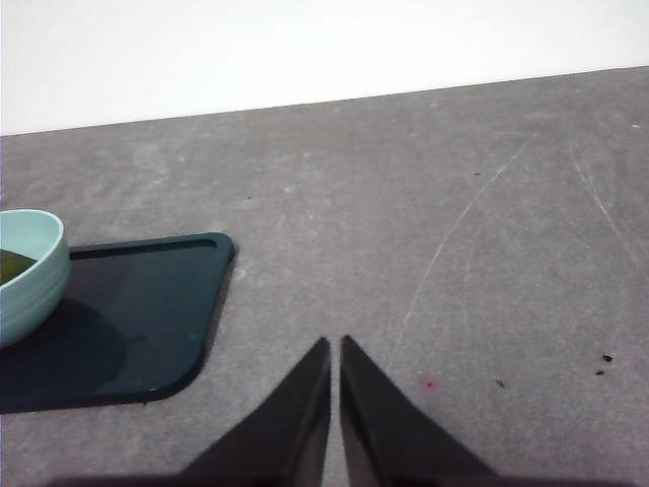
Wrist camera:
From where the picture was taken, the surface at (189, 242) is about 38.1cm away.
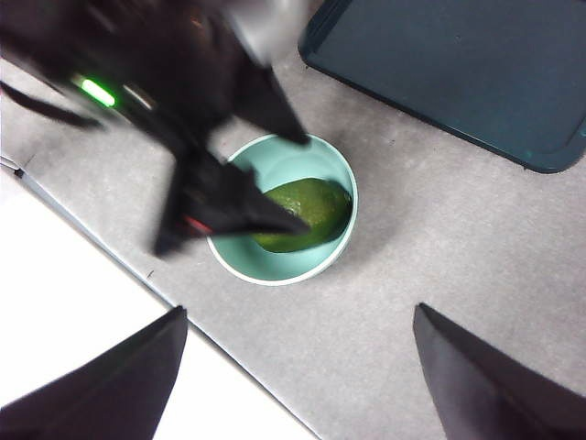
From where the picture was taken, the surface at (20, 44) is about 14.7cm away.
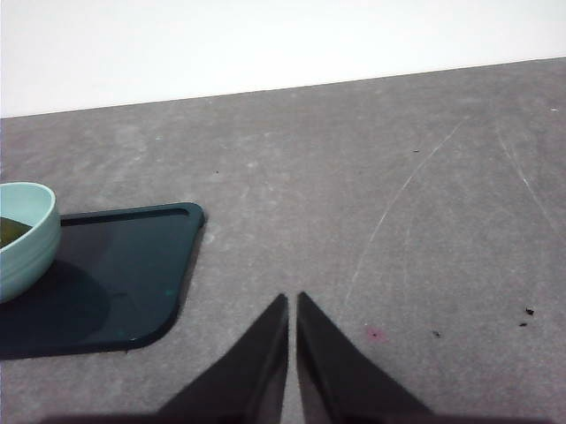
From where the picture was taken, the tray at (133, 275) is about 31.2cm away.
